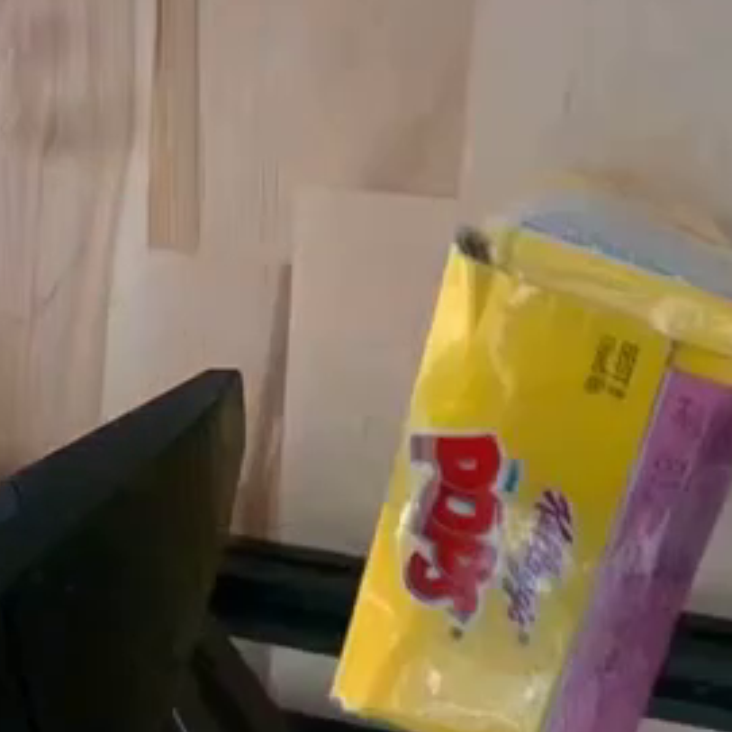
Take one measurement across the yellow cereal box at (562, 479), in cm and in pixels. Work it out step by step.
Actual size ≈ 4.1 cm
Edge pixels: (406, 437), (714, 520)
Apparent size = √((714 − 406)² + (520 − 437)²) = 319 px
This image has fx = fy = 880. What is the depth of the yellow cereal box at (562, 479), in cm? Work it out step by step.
Distance from the camera = focal length × actual size / apparent size = 880 × 4.1 / 319 = 11.3 cm
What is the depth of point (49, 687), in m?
0.06
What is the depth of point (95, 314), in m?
0.26
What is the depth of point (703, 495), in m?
0.11
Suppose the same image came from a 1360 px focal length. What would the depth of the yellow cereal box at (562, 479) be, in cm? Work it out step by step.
Distance from the camera = focal length × actual size / apparent size = 1360 × 4.1 / 319 = 17.5 cm
